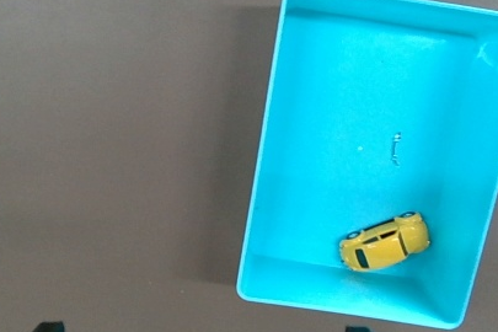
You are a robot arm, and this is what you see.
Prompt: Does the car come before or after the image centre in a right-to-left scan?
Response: Before.

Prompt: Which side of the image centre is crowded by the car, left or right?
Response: Right.

